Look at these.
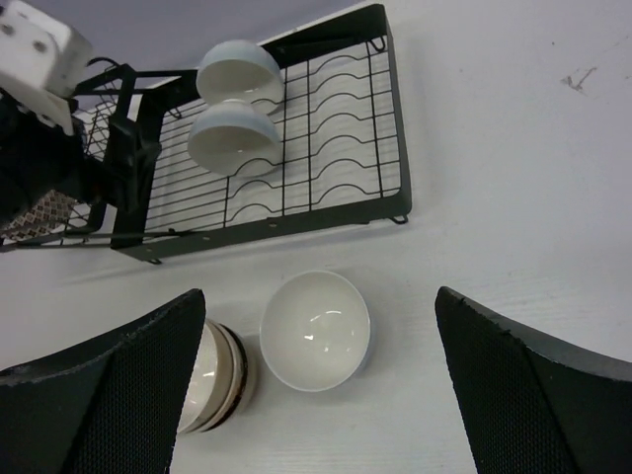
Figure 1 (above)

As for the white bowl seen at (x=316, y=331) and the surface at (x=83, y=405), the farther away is the white bowl seen at (x=316, y=331).
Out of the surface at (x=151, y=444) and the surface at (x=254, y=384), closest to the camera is the surface at (x=151, y=444).
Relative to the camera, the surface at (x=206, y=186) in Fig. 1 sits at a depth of 589 mm.
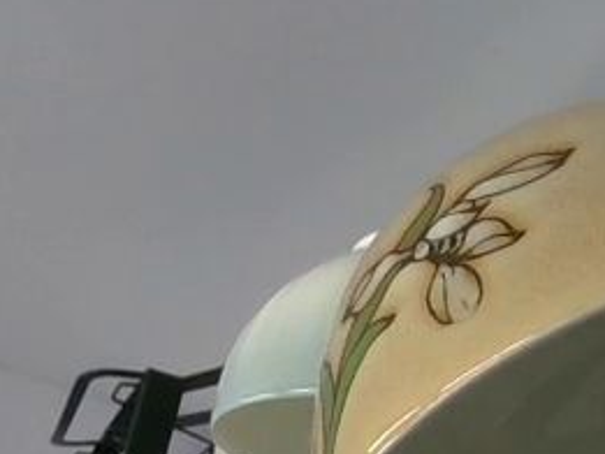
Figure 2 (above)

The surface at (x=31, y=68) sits 443 mm from the camera.
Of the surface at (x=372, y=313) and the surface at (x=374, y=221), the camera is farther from the surface at (x=374, y=221).
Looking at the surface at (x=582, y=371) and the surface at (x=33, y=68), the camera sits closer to the surface at (x=582, y=371).
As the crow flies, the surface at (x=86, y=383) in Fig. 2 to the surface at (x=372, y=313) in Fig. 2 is 320 mm.
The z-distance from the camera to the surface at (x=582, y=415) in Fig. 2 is 182 mm.
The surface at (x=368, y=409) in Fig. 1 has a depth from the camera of 391 mm.
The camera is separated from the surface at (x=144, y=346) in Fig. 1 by 98 mm.
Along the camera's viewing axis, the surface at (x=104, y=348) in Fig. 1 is 88 mm out.
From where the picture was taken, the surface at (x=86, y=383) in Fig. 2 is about 428 mm away.
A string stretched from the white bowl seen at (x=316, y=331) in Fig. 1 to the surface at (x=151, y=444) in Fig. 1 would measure 345 mm.
